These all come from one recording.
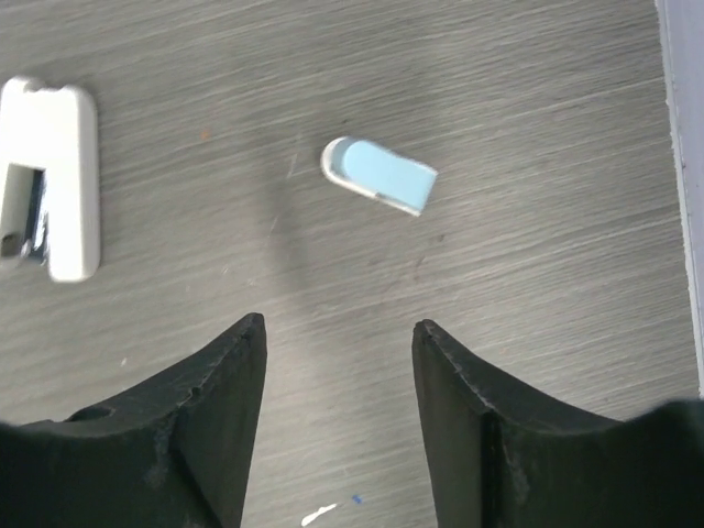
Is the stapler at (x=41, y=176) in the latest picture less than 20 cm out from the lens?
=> no
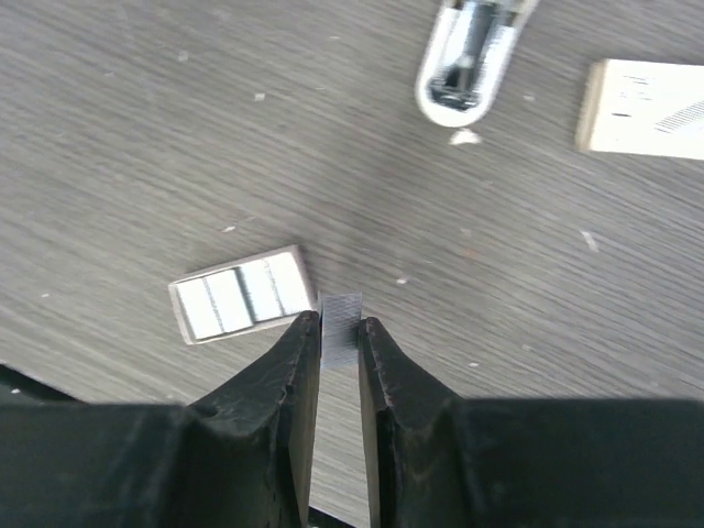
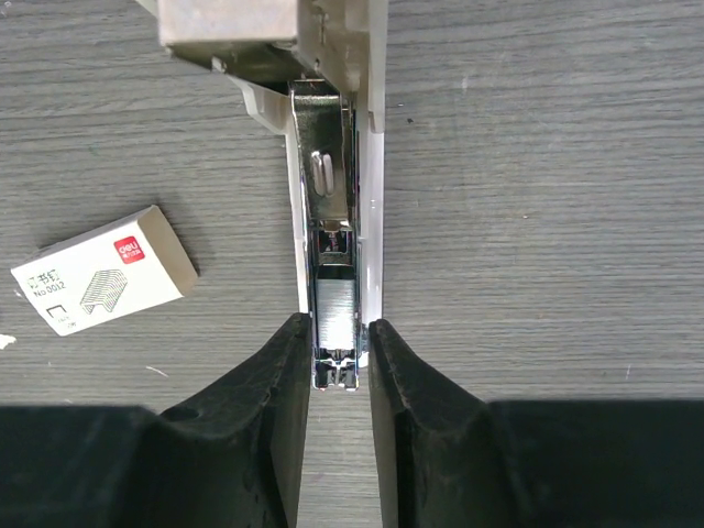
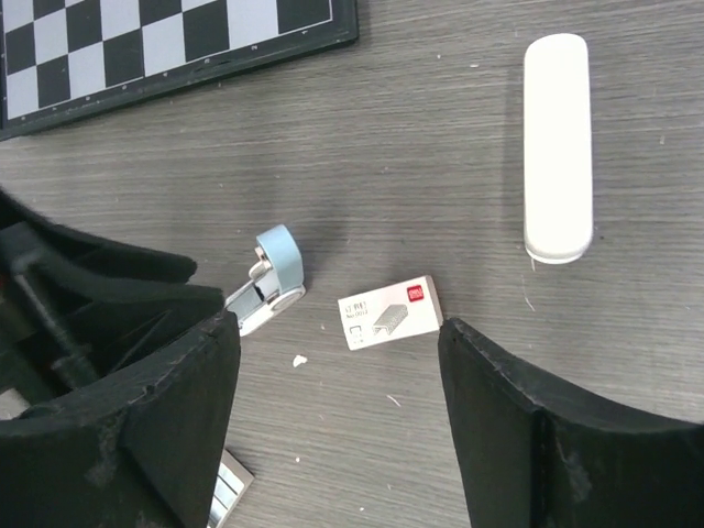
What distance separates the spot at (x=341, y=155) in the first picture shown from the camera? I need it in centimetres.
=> 24.2 cm
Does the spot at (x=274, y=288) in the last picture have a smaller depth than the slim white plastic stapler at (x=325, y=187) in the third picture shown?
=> no
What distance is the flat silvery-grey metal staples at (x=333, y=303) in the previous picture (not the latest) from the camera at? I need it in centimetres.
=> 14.4 cm
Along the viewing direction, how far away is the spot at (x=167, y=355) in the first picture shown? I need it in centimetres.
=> 29.5 cm
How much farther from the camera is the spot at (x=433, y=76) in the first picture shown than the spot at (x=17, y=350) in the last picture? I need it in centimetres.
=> 11.2 cm
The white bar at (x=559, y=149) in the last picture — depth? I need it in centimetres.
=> 20.8 cm
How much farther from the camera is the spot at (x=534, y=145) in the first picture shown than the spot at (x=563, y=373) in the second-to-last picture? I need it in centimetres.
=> 10.7 cm
